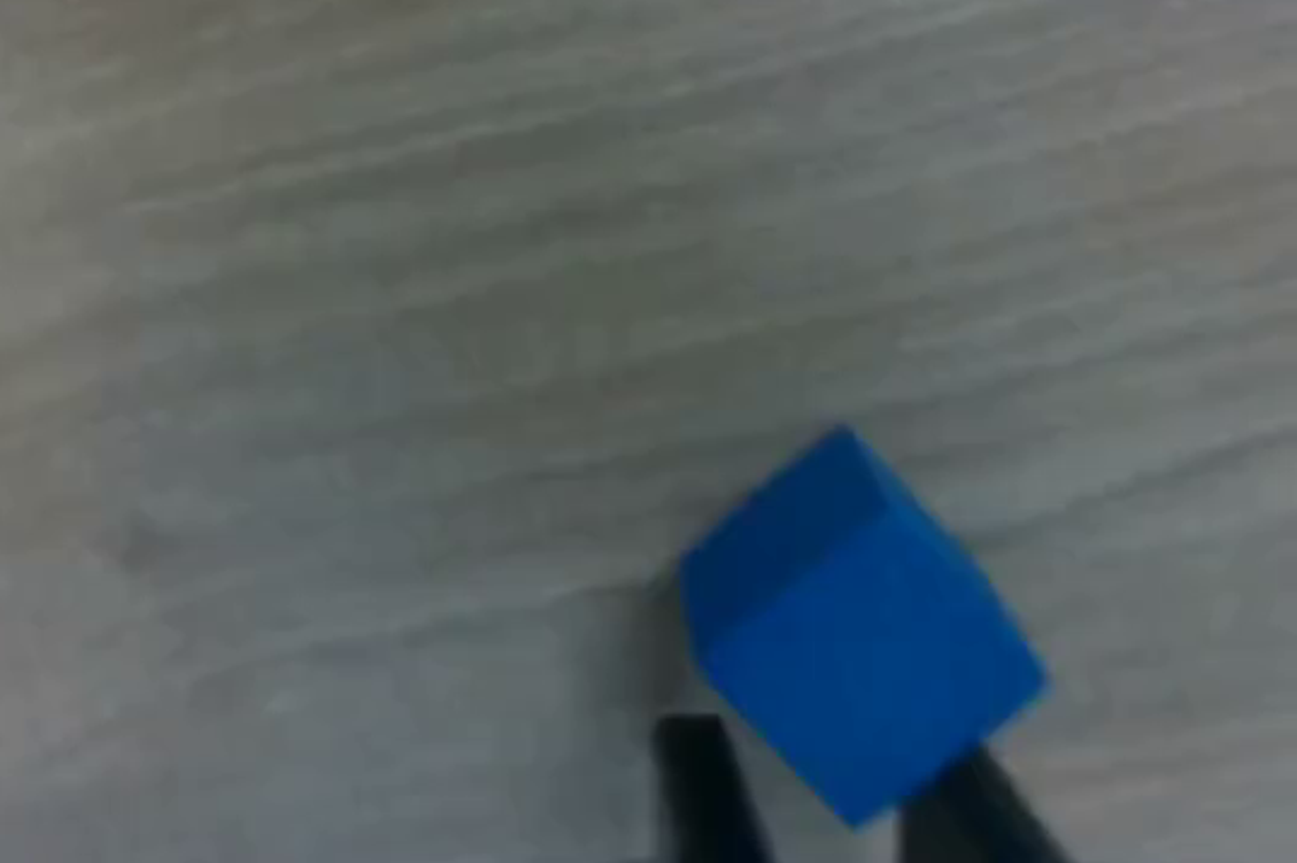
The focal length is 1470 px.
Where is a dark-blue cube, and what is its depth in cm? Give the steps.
Position in the image: (849, 630)
Edge pixels: (740, 509), (963, 756)
Apparent span = √((963 − 740)² + (756 − 509)²) = 333 px
Real span ≈ 3.4 cm
Distance = focal length × real span / apparent span = 1470 × 3.4 / 333 = 15.0 cm
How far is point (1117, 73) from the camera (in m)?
0.15
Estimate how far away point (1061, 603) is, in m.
0.17
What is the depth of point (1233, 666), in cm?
17.1
